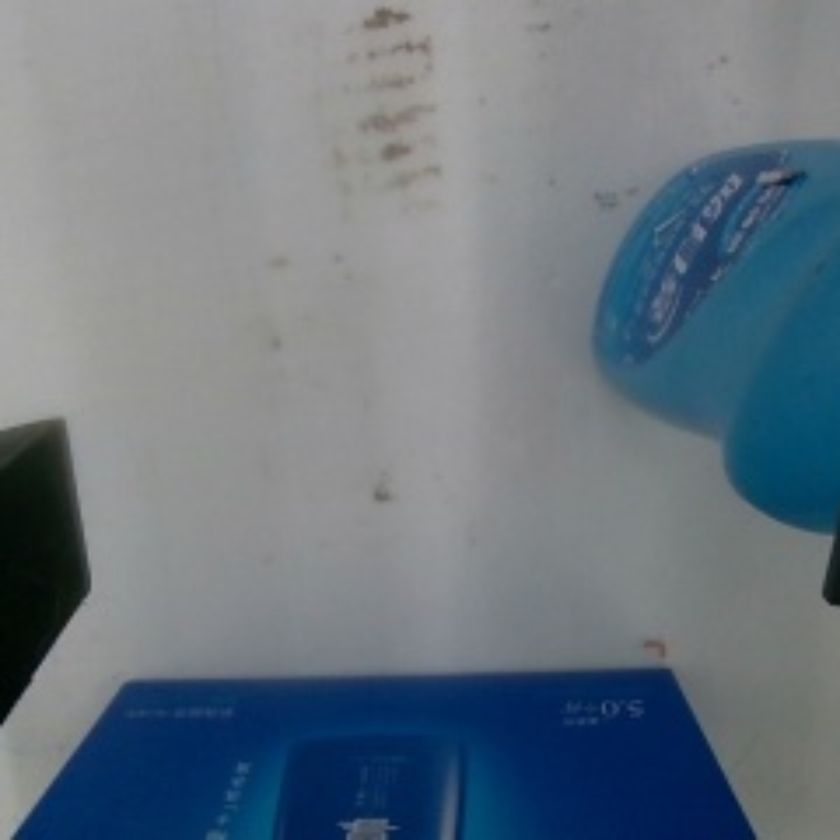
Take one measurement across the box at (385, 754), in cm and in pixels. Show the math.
Physical span ≈ 24.4 cm
Endpoints: (75, 754), (712, 754)
Apparent span = 712 − 75 = 637 px
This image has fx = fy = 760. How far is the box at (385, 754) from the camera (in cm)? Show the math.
Depth = focal length × physical span / apparent span = 760 × 24.4 / 637 = 29.1 cm
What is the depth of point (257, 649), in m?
0.340
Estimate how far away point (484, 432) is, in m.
0.307
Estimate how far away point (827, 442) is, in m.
0.139
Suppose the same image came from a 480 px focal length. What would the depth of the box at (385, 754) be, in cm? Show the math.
Depth = focal length × physical span / apparent span = 480 × 24.4 / 637 = 18.4 cm
